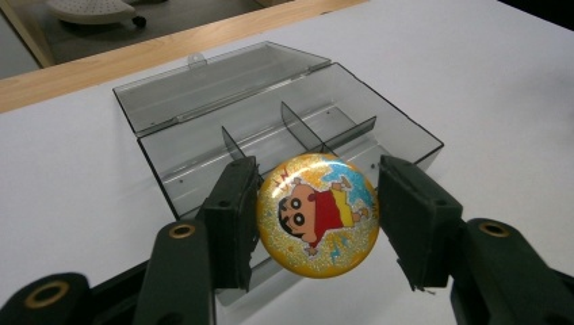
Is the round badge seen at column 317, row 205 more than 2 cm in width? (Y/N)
Y.
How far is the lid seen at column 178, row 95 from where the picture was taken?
295 mm.
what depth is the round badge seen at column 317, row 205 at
86 mm.
